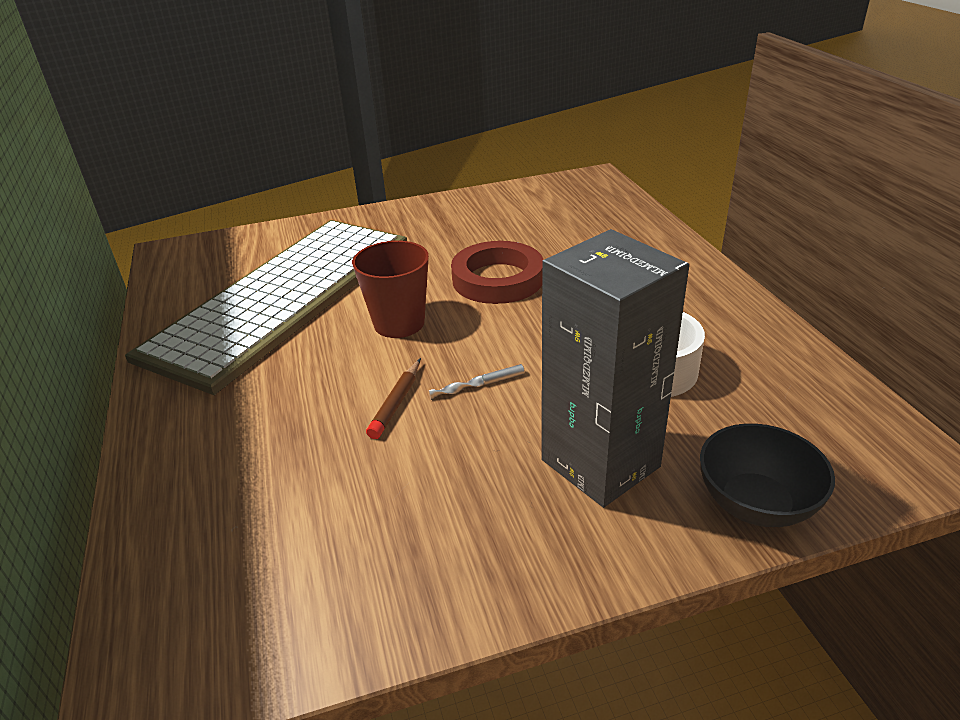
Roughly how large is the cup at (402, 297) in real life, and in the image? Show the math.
True size ≈ 10.8 cm
Edge pixels: (384, 242), (414, 332)
Apparent size = √((414 - 384)² + (332 - 242)²) = 95 px
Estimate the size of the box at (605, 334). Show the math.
True size ≈ 21.6 cm
Edge pixels: (583, 492), (620, 233)
Apparent size = √((620 - 583)² + (492 - 233)²) = 262 px
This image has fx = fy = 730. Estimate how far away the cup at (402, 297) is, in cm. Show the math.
Distance = focal length · true size / apparent size = 730 · 10.8 / 95 = 83.0 cm
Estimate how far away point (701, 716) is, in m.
1.250
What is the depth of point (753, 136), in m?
1.217
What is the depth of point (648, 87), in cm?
406.4
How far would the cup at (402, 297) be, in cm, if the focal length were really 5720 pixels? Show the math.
Distance = focal length · true size / apparent size = 5720 · 10.8 / 95 = 650.3 cm
